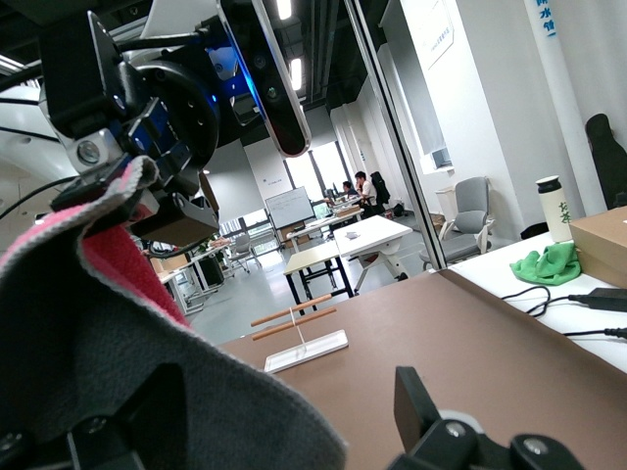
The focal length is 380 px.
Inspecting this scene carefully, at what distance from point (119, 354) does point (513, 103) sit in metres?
2.99

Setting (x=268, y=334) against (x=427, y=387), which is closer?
(x=427, y=387)

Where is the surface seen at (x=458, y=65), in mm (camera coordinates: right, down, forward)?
(1064, -1284, 2817)

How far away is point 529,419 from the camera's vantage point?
1.784ft

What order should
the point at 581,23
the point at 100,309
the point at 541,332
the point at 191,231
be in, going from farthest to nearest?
the point at 581,23
the point at 541,332
the point at 191,231
the point at 100,309

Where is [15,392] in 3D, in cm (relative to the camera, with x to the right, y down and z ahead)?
(-9.3, 4.8, 11.7)

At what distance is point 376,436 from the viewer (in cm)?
62.6

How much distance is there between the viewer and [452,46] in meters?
2.80

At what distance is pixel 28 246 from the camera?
0.387 feet

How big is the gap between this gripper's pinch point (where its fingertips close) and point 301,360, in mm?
892

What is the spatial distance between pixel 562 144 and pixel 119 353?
3.10 metres

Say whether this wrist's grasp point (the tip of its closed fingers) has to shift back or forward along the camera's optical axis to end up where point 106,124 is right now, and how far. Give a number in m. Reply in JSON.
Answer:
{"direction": "forward", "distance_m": 0.031}

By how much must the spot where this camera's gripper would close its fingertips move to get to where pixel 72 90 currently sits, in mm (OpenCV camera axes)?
(-115, -135, 30)

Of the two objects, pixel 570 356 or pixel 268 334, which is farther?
pixel 268 334

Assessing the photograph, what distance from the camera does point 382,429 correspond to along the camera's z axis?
2.093 ft

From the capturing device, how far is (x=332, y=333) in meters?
1.11

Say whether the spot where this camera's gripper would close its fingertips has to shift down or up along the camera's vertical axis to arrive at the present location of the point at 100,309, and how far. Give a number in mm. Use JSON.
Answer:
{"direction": "up", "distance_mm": 33}

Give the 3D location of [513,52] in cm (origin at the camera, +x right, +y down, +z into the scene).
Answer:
(133.7, -124.5, 253.6)

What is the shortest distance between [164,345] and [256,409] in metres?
0.04

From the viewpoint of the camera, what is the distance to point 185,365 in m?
0.15

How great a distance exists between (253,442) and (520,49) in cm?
307.3

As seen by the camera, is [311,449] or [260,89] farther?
[260,89]

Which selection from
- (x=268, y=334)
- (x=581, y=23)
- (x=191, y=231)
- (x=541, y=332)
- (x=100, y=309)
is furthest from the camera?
(x=581, y=23)

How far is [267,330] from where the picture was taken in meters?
1.30

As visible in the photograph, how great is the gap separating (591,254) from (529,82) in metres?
2.15

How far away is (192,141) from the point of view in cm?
26.4
